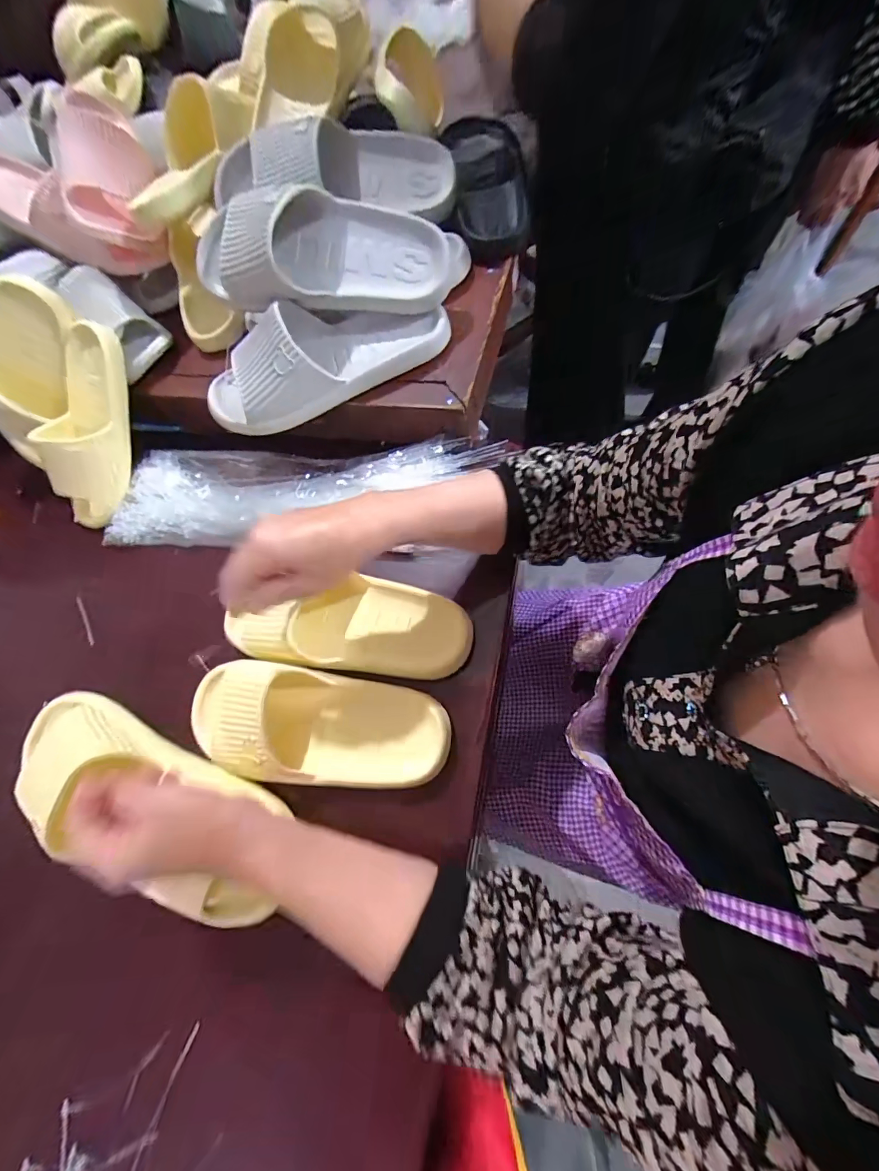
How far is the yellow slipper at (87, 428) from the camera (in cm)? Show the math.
Edges: (77, 321), (88, 528)
True size across the view ≈ 26.5 cm
Size in the image = sqrt((88 - 77)^2 + (528 - 321)^2) = 207 px
Focal length ≈ 410 px
Depth = focal length * true size / size in the image = 410 * 26.5 / 207 = 52.5 cm
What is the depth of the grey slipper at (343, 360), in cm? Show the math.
Edges: (215, 419), (443, 306)
True size across the view ≈ 28.0 cm
Size in the image = sqrt((443 - 215)^2 + (419 - 306)^2) = 254 px
Depth = focal length * true size / size in the image = 410 * 28.0 / 254 = 45.2 cm
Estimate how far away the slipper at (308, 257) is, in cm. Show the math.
Edges: (198, 247), (448, 251)
True size across the view ≈ 26.0 cm
Size in the image = sqrt((448 - 198)^2 + (251 - 247)^2) = 250 px
Depth = focal length * true size / size in the image = 410 * 26.0 / 250 = 42.6 cm
